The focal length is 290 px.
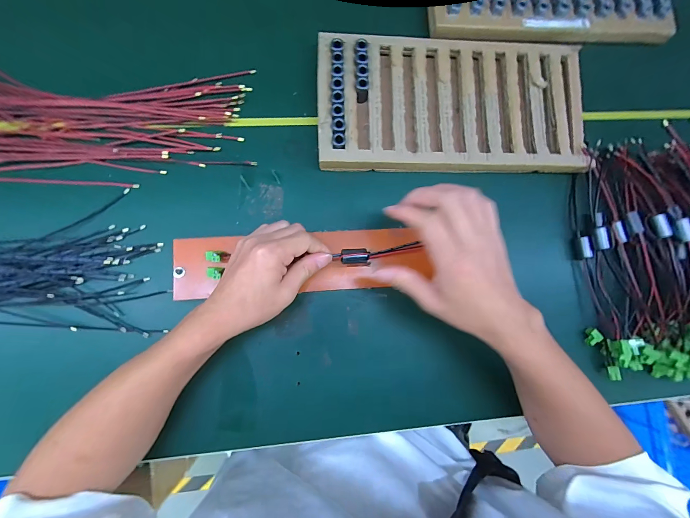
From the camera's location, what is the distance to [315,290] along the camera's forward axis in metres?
0.355

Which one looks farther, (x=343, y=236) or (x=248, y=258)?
(x=343, y=236)

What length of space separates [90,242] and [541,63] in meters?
0.627

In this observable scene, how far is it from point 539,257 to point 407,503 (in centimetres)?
35.9

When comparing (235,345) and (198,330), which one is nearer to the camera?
(198,330)

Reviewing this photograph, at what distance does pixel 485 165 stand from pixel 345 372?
1.037 ft

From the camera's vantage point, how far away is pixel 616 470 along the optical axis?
0.273m

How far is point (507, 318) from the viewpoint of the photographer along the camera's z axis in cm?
26.4

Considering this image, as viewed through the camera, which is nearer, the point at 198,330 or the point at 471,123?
the point at 198,330

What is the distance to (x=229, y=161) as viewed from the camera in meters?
0.367

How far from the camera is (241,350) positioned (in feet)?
1.116

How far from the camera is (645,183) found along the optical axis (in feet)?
1.236

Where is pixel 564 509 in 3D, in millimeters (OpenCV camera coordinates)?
(195, 223, 259)

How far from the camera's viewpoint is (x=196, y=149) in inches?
14.27

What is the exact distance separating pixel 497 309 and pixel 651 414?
81.8 centimetres

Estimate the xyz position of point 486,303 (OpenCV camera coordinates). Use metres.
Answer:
(0.126, 0.040, 0.258)

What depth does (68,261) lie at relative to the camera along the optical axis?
0.330 metres

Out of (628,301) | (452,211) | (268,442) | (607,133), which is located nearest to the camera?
(452,211)

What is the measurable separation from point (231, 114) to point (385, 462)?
0.454m

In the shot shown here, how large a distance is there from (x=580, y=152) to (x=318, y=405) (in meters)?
0.473

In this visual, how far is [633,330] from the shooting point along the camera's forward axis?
0.376 metres

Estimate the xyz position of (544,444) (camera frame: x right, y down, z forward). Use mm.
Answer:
(218, 203, 318)

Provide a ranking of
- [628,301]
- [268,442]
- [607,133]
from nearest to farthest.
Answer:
[268,442] < [628,301] < [607,133]
